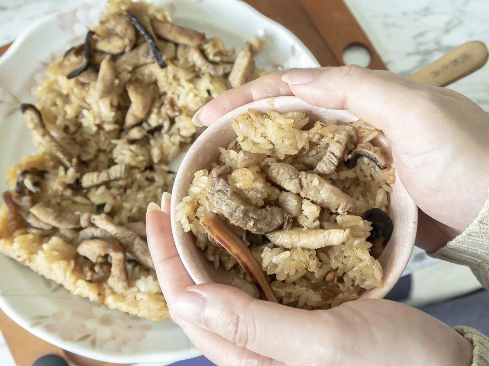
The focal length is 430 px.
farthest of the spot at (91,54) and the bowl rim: the spot at (91,54)
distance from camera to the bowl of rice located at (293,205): 0.19 m
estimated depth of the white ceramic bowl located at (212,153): 0.21 m
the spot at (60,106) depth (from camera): 0.29 m
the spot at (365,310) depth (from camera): 0.18 m
